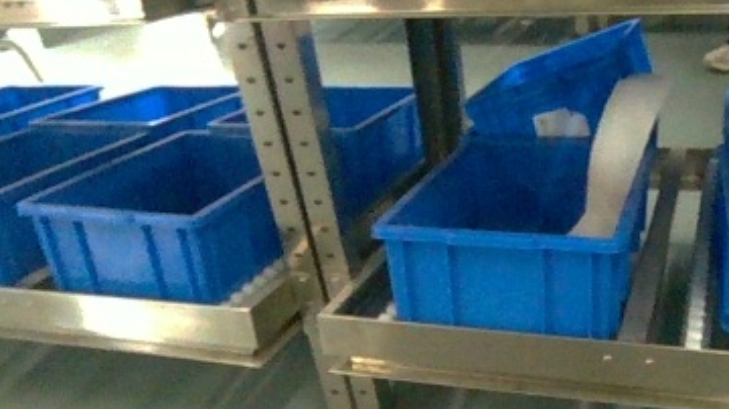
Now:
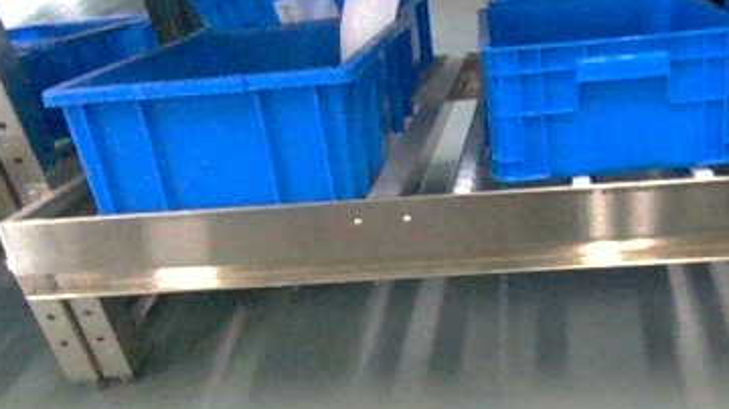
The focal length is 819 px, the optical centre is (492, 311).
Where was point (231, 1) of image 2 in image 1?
[497, 111]
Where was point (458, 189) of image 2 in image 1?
[692, 331]
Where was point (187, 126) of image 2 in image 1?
[480, 265]
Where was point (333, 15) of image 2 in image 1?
[584, 134]
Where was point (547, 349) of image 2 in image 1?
out of view
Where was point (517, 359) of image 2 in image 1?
out of view
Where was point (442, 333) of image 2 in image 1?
out of view
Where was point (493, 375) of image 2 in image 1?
out of view
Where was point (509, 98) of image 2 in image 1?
out of view
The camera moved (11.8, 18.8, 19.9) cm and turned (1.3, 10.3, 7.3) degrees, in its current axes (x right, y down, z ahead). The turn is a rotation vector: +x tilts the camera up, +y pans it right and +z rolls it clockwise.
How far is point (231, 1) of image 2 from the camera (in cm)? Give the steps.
Match in image 1: (497, 111)
Lens distortion: small
Without the rotation = (497, 111) rotated by (-1.3, -10.3, -7.3) degrees = (324, 138)
Disparity in y = 138 - 1 = 137 px
Pixels from centre = 138 - 311 = -173 px
Depth = (focal length * move down - pixels from centre * move ahead) / disparity = (819 * 18.8 - (-173) * 19.9) / 137 = (15397.2 - (-3442.7)) / 137 = 18839.9 / 137 = 137.5 cm
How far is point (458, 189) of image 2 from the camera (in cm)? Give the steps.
Match in image 1: (692, 331)
Lens distortion: small
Without the rotation = (692, 331) rotated by (-1.3, -10.3, -7.3) degrees = (543, 333)
Disparity in y = 333 - 189 = 144 px
Pixels from centre = 333 - 311 = 22 px
Depth = (focal length * move down - pixels from centre * move ahead) / disparity = (819 * 18.8 - 22 * 19.9) / 144 = (15397.2 - 437.8) / 144 = 14959.4 / 144 = 103.9 cm
